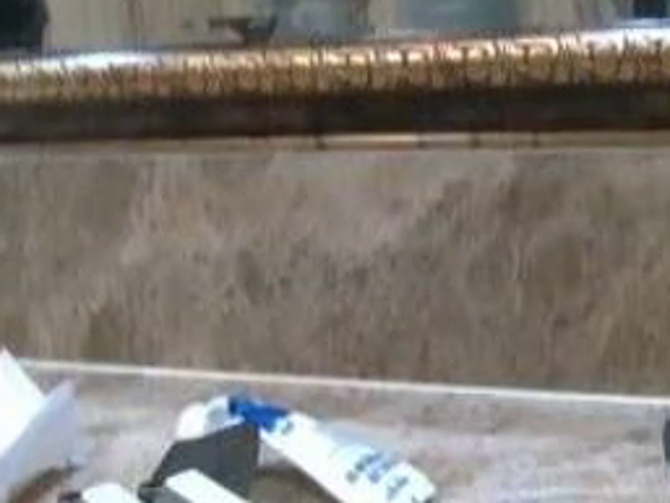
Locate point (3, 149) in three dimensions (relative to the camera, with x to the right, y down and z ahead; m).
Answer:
(-0.249, -0.059, 0.668)

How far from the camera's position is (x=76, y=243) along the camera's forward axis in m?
0.66

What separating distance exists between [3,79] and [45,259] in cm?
10.5

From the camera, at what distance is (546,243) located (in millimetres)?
532

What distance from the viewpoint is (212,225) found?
0.61 m

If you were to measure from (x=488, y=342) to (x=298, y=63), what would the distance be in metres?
0.19

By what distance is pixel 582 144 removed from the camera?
514 mm

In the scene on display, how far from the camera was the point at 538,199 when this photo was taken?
1.737 ft

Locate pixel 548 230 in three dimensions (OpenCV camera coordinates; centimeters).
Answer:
(13.6, -1.0, 53.0)

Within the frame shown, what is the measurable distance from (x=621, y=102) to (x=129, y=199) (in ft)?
1.16

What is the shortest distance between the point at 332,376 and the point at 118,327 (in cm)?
17.0

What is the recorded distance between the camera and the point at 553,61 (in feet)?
1.64

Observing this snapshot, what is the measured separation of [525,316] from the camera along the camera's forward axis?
0.54 m

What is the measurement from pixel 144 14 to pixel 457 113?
225.8cm

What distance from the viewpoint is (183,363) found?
2.097 ft

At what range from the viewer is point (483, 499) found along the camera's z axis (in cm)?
45.7

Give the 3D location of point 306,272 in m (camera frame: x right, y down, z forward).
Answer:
(-0.019, 0.010, 0.594)

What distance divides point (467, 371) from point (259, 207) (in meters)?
0.17

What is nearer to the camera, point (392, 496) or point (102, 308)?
point (392, 496)
